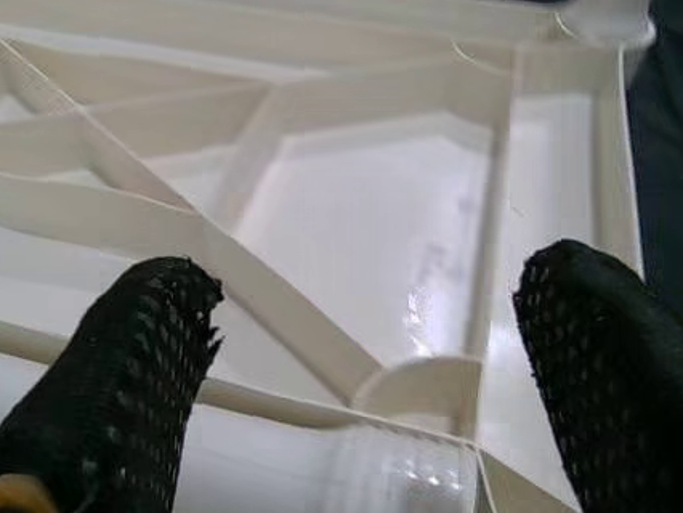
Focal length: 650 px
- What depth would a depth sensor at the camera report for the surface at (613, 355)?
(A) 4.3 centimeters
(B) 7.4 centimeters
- B
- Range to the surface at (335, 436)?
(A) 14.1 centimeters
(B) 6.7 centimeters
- A
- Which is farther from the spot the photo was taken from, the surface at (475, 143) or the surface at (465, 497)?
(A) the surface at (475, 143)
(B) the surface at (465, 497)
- A
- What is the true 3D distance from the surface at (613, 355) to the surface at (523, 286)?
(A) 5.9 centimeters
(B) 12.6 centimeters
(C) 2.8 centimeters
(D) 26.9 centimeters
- C
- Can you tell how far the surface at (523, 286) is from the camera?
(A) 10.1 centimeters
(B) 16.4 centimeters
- A
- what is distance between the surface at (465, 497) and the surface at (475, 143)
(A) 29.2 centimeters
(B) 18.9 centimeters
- B
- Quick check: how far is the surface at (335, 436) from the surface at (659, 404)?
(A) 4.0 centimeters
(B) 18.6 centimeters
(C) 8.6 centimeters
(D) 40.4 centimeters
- C
